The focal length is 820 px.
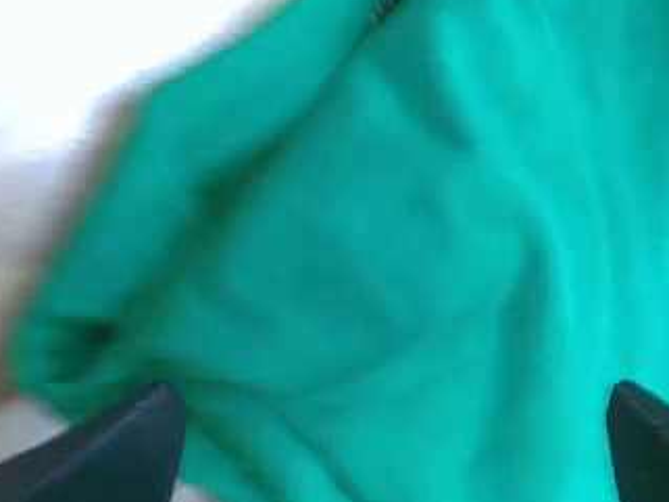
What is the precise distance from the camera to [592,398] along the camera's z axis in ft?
0.757

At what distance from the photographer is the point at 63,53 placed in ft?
0.526

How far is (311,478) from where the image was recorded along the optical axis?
0.191m

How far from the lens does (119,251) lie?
0.555 ft

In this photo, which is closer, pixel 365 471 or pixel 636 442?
pixel 636 442

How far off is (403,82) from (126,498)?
0.372 ft

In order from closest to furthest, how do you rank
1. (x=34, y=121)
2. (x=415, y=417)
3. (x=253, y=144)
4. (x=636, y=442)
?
(x=636, y=442) < (x=34, y=121) < (x=253, y=144) < (x=415, y=417)

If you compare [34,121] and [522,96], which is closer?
[34,121]

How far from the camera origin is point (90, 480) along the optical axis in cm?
11.1

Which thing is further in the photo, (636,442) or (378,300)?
(378,300)

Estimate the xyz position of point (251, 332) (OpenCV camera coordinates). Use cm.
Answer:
(-1.7, 1.7, 17.3)

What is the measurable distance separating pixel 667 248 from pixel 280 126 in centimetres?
14.5

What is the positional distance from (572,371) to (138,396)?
0.130 m

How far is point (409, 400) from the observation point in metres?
0.203

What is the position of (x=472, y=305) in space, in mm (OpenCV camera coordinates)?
(35, 14, 202)

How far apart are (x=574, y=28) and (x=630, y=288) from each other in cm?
8.1

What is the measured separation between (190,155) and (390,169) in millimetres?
45

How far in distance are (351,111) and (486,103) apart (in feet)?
0.115

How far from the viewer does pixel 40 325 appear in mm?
163

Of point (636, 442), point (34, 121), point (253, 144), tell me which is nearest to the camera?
point (636, 442)

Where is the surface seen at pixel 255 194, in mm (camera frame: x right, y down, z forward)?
(-16, -12, 177)

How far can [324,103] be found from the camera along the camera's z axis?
190 mm

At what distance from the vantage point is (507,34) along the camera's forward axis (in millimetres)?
203
